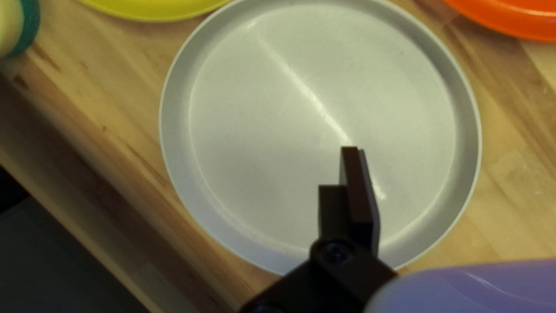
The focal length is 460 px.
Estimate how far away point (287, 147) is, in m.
0.38
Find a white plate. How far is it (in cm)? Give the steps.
Location: (304, 113)
Edge pixels: (160, 135), (480, 119)
Span in the image = sqrt((480 - 160)^2 + (135 - 119)^2) = 320 px
True span: about 24.8 cm
Distance from the camera = focal length * true span / span in the image = 460 * 24.8 / 320 = 35.6 cm
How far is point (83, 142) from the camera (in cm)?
42.4
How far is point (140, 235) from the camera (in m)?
0.46
